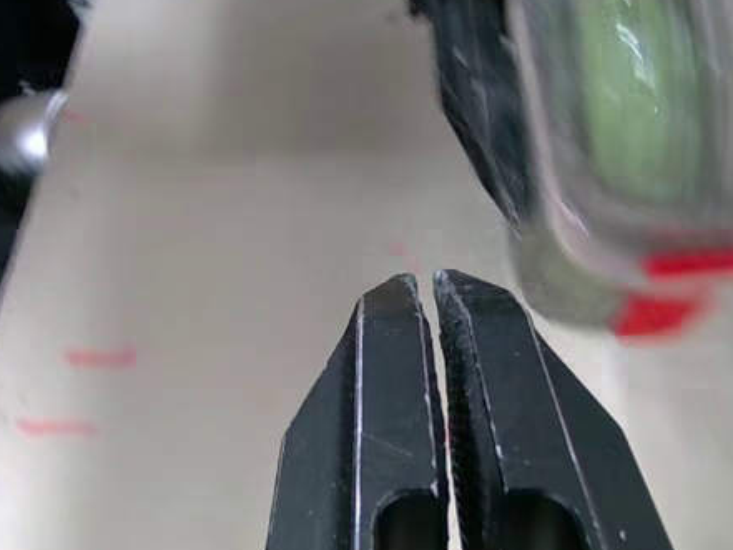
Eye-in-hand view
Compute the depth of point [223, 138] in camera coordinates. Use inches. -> Depth: 8.5 inches.
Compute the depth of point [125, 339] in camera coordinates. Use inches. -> Depth: 7.4 inches.
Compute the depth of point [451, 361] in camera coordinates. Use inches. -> Depth: 3.2 inches.
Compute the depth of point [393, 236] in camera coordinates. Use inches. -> Depth: 7.5 inches.
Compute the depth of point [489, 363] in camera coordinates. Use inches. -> Depth: 2.8 inches.
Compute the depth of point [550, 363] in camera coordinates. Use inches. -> Depth: 2.8 inches.
